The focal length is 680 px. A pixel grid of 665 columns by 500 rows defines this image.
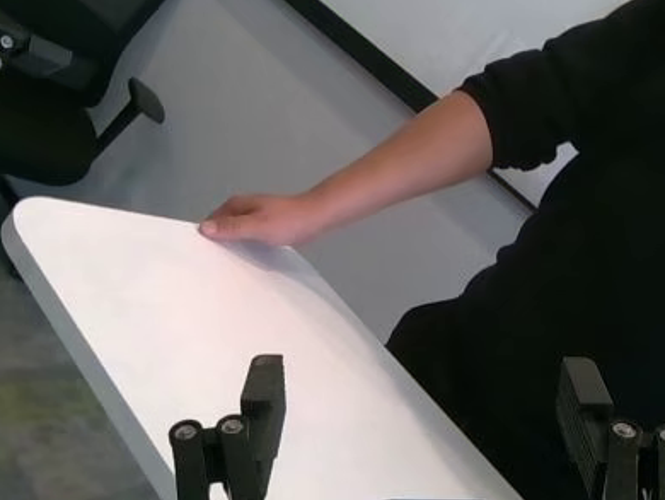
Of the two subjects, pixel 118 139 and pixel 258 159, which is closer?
pixel 258 159

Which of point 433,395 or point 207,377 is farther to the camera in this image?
point 433,395

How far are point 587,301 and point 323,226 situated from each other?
280 millimetres

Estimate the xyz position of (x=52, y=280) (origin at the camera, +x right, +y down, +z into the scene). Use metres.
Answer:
(-0.183, 0.019, 0.456)

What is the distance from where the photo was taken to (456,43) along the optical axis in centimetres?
146.8

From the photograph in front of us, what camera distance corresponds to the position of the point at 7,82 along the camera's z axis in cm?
167.6

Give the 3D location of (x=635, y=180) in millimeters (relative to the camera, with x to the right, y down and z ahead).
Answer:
(299, -69, 643)

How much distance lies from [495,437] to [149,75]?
5.017 feet

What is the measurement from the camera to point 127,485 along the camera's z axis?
1507mm

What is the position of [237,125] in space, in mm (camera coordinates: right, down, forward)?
(-242, -322, 1734)

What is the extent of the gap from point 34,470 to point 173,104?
95.6cm

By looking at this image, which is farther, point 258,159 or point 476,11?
point 258,159

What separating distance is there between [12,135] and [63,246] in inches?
44.38

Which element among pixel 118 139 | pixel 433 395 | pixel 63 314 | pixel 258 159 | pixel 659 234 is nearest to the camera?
pixel 63 314

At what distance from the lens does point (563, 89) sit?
0.72 meters

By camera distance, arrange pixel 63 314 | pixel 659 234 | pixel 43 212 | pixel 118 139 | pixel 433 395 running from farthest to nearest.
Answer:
pixel 118 139 > pixel 433 395 > pixel 659 234 > pixel 43 212 > pixel 63 314

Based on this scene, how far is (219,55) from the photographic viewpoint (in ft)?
5.85

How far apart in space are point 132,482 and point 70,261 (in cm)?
117.0

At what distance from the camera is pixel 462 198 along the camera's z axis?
4.689 ft

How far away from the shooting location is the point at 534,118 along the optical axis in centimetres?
72.7

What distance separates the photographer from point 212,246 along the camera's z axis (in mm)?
675

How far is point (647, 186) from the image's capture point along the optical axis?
63.3 cm

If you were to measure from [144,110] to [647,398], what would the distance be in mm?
1341
